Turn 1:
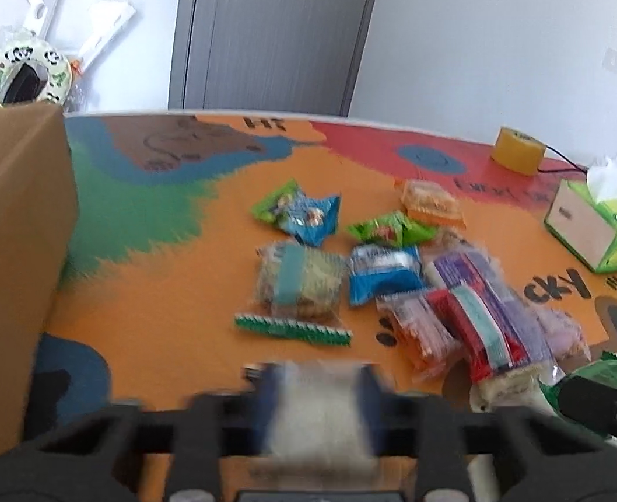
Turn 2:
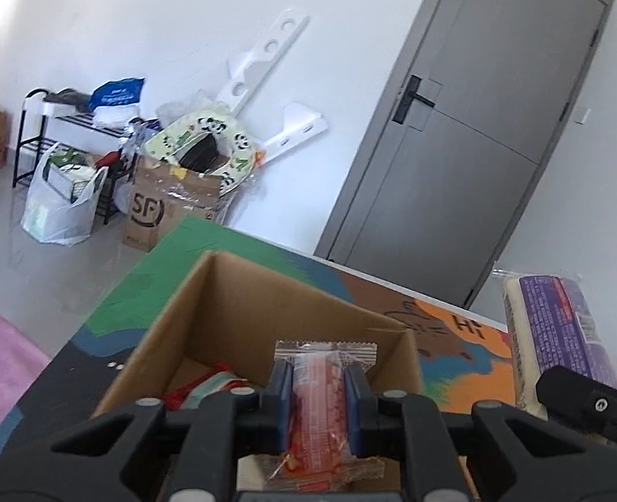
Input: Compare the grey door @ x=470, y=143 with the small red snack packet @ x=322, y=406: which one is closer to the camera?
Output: The small red snack packet
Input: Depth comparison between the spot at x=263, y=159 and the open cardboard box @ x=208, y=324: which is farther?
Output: The spot at x=263, y=159
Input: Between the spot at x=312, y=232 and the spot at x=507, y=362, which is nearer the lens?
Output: The spot at x=507, y=362
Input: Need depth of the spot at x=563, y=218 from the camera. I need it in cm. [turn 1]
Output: 41.2 centimeters
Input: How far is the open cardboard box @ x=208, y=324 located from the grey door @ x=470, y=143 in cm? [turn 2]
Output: 184.8 centimeters
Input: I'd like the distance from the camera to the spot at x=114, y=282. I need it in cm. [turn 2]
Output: 155.3 centimeters
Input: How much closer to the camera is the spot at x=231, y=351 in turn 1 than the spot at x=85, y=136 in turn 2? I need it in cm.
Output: 160.9 centimeters
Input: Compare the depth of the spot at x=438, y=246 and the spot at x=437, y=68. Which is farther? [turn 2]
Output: The spot at x=438, y=246
